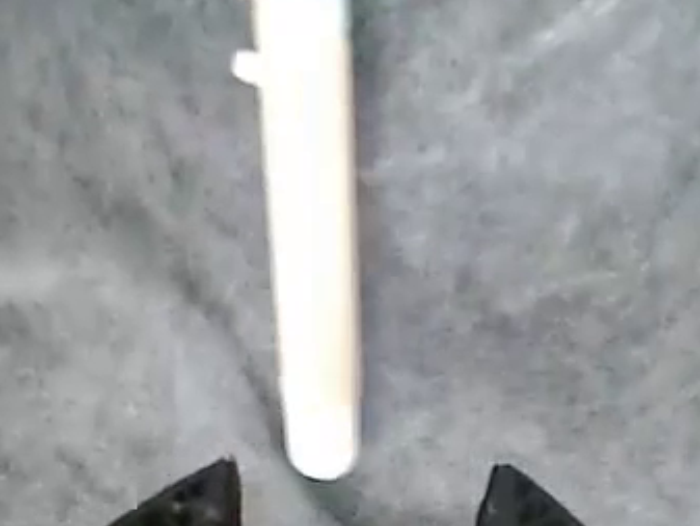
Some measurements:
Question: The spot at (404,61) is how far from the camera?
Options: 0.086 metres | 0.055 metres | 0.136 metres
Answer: 0.136 metres

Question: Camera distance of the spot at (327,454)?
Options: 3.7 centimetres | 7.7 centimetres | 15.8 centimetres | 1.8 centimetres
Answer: 15.8 centimetres

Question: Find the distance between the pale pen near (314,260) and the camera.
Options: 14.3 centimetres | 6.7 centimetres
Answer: 14.3 centimetres

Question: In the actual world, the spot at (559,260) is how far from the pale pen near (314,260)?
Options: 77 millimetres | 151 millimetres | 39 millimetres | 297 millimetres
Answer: 39 millimetres

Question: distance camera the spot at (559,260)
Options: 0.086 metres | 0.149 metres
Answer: 0.149 metres

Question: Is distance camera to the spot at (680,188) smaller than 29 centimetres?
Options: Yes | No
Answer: Yes

